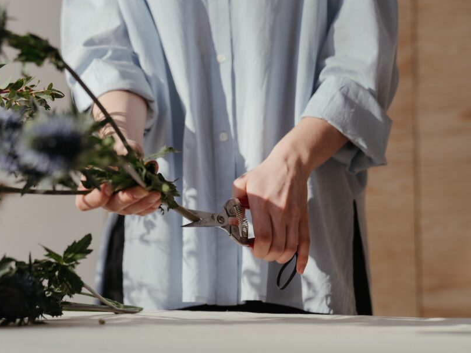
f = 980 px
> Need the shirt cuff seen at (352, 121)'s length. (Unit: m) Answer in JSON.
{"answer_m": 0.14}
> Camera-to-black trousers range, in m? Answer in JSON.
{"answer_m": 1.48}
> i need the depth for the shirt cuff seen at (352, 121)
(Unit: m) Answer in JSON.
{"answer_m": 1.37}
